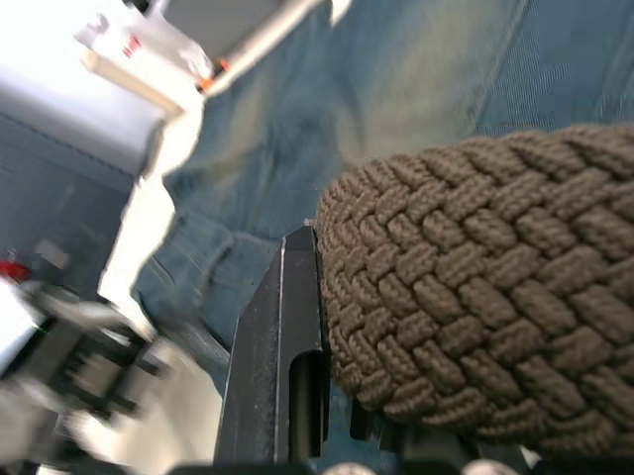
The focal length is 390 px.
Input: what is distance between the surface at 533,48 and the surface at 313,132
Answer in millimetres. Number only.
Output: 186
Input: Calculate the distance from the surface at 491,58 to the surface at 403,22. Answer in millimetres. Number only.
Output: 114
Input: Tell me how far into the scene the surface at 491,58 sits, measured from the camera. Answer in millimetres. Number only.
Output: 247
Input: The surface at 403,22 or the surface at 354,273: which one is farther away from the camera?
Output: surface at 403,22
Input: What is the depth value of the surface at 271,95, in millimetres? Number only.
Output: 447
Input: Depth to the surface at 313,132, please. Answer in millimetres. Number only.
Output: 355
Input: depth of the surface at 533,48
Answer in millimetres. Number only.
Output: 223
